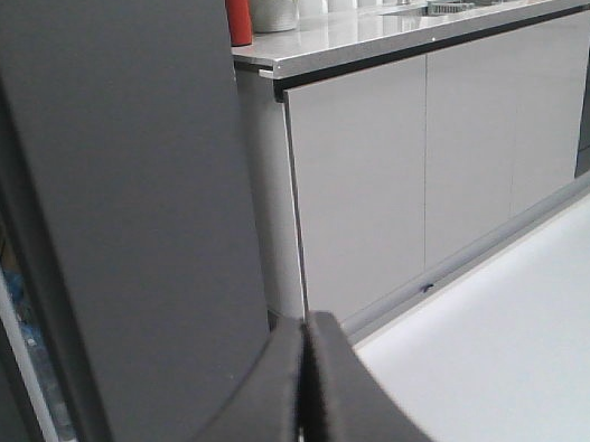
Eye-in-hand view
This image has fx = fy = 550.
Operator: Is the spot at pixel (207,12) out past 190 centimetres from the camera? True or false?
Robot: False
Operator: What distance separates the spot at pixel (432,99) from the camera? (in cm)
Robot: ~146.6 centimetres
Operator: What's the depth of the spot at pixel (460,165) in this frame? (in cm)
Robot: ~164.7 centimetres
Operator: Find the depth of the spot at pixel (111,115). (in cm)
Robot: ~79.7 centimetres
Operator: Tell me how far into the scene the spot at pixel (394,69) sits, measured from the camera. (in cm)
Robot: ~132.9 centimetres
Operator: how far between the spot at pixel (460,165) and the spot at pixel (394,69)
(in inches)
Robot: ~17.8 inches
